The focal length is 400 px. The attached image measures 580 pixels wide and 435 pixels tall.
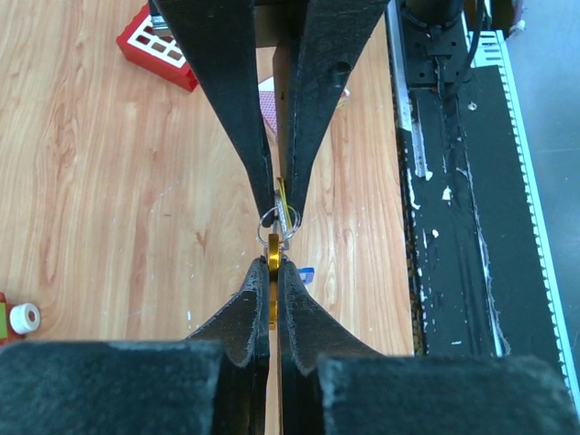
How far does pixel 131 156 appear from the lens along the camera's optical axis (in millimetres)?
429

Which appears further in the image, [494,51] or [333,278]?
[494,51]

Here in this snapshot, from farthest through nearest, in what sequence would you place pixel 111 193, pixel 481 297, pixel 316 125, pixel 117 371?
pixel 111 193 > pixel 481 297 > pixel 316 125 > pixel 117 371

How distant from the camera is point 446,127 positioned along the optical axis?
1.417ft

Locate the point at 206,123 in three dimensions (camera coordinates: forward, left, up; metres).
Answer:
(0.439, 0.093, 0.104)

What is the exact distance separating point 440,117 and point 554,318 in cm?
22.8

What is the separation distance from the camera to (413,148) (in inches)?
16.80

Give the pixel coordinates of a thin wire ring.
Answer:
(279, 223)

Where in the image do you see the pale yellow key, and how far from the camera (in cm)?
(281, 194), 16.7 cm

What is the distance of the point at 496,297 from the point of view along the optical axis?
0.376 metres

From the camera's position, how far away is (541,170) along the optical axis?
41.4 cm

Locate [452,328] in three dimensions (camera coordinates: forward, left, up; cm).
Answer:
(37.1, -15.1, -10.3)

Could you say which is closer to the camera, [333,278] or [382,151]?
[333,278]

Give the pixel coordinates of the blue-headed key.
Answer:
[305, 272]

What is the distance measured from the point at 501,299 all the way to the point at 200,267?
290 millimetres

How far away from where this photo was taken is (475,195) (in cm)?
40.7

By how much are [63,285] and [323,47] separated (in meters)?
0.382

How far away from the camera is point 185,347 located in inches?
1.37

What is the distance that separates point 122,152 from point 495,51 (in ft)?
1.428

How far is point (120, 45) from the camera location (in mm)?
439
